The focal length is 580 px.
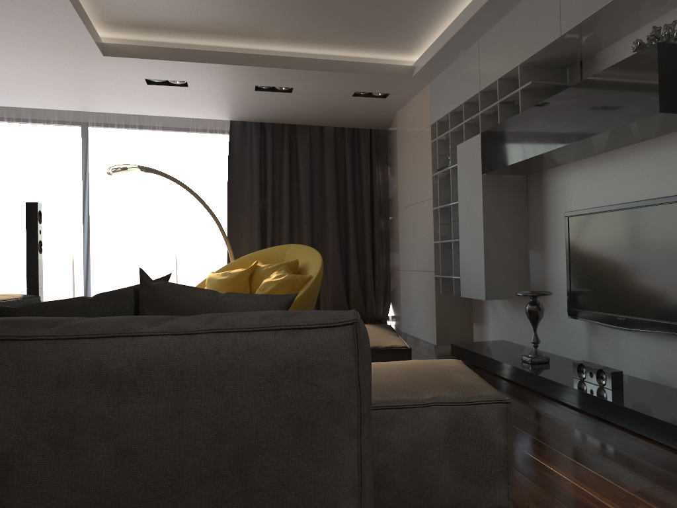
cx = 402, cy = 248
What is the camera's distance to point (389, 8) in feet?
14.2

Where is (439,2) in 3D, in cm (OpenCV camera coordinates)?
(28, -179, 423)

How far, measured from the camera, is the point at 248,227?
276 inches

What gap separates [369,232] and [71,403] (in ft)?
20.4

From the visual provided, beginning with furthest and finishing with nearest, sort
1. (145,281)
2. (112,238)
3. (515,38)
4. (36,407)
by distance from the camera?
1. (112,238)
2. (515,38)
3. (145,281)
4. (36,407)

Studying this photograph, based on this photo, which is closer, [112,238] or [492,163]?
[492,163]

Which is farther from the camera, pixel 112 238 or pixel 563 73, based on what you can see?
pixel 112 238

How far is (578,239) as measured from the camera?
367cm

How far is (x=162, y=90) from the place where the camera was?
18.3 ft

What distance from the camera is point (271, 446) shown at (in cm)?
141

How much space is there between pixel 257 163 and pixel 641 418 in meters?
5.52

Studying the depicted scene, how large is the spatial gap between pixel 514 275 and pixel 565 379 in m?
1.28

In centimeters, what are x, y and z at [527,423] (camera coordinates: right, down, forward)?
(62, 87, 287)

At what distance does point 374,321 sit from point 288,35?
412cm

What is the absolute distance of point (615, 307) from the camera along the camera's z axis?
10.9 ft

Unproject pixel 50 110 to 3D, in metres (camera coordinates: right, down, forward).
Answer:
(-3.96, -1.55, 6.55)

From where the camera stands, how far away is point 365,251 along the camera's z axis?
7.56 meters

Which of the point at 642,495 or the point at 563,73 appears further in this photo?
the point at 563,73

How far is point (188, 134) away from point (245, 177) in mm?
907

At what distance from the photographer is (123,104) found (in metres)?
6.05

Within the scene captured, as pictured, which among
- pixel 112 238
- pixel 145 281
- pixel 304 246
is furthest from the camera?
pixel 112 238

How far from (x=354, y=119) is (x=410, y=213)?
1504mm

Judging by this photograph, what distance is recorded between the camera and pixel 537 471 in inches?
88.0
